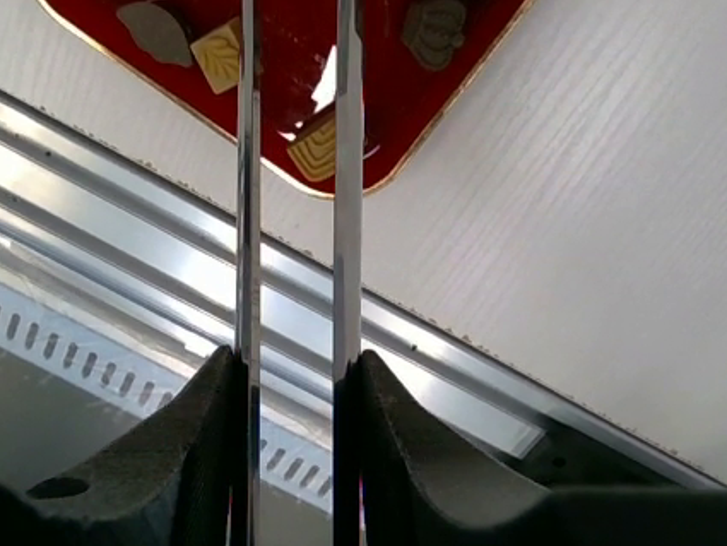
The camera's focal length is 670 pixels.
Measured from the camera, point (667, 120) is 27.0 cm away.
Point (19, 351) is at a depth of 33.8 cm.
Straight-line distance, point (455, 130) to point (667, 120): 8.1 cm.
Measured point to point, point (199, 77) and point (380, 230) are 10.0 cm apart.
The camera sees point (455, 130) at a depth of 27.7 cm.
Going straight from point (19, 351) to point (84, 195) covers 10.1 cm.
